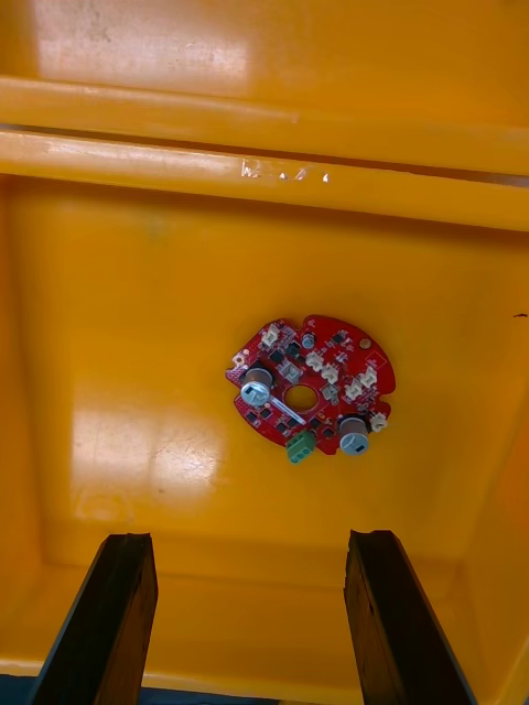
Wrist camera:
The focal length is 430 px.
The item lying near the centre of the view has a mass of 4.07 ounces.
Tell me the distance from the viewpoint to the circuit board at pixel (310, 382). ~245 mm.
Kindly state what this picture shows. The picture shows a red circuit board resting in a yellow-orange bin, with two dark gripper fingers in the foreground.
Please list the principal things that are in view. Red circuit board, yellow-orange bin, two gripper fingers
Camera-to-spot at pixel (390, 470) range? ~277 mm.
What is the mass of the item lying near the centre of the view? Its mass is 4.07 ounces.
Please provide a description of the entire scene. A roughly round red circuit board with a central hole lies inside a glossy yellow-orange bin. It carries white connectors, a green connector and two silver cylindrical components. Two dark gripper fingers extend into view from the bottom edge.
